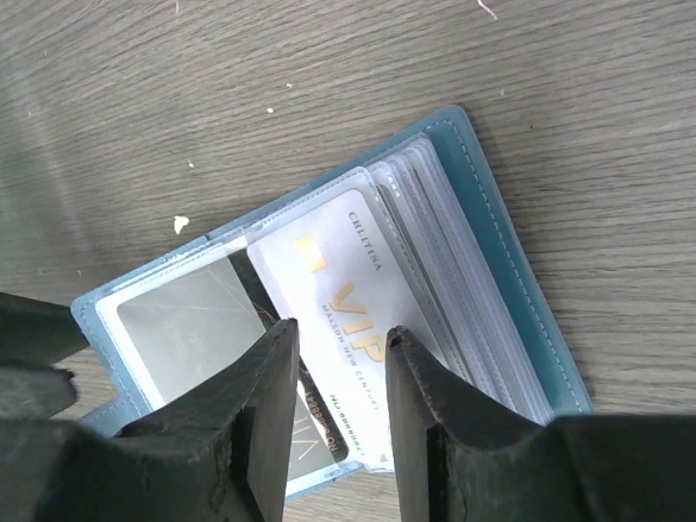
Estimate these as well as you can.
range to the dark card @ (319,413): 176 mm
less depth (the white VIP credit card @ (346,280) vs the grey card @ (180,327)): The white VIP credit card
the grey card @ (180,327) to pixel (533,373) dist: 117 mm
depth reading for the card holder @ (496,211): 149 mm
depth reading for pixel (384,312): 151 mm
lens-to-pixel (533,373) distance: 150 mm
closest to lens, pixel (483,164) or pixel (428,492): Pixel (428,492)
